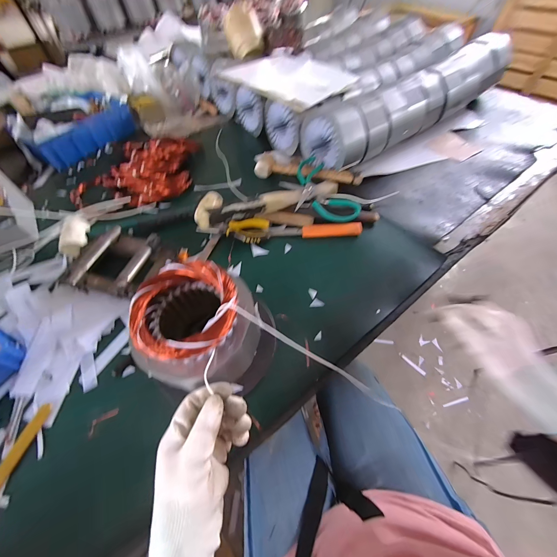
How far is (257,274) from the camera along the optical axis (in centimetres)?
50.5

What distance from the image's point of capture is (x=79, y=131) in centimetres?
76.4

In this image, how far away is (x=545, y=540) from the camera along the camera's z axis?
768 millimetres

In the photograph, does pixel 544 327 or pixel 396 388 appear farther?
pixel 544 327

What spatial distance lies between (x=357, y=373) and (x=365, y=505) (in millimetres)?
289

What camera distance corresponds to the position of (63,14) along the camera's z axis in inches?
48.97

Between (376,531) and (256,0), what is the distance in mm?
1914

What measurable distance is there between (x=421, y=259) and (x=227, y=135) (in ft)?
2.363

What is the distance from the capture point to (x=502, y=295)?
57.93 inches

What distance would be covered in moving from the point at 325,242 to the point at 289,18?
143.8cm

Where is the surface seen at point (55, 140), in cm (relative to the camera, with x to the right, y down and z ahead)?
(-62.5, -38.9, 72.2)

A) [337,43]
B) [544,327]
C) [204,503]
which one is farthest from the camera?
[544,327]

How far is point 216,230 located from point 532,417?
567mm

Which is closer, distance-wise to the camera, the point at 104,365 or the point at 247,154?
the point at 104,365

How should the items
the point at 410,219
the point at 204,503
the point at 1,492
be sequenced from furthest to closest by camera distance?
the point at 410,219, the point at 1,492, the point at 204,503

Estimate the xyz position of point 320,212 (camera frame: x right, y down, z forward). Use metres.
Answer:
(0.091, -0.145, 0.563)

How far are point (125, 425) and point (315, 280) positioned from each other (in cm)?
39.2

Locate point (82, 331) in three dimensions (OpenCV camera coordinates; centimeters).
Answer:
(-34.4, 9.4, 45.2)

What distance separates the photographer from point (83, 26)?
1.292m

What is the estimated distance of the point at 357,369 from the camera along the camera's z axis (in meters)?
0.658

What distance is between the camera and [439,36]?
91.0 centimetres

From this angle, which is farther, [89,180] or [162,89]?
[162,89]

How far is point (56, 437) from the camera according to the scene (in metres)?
0.369
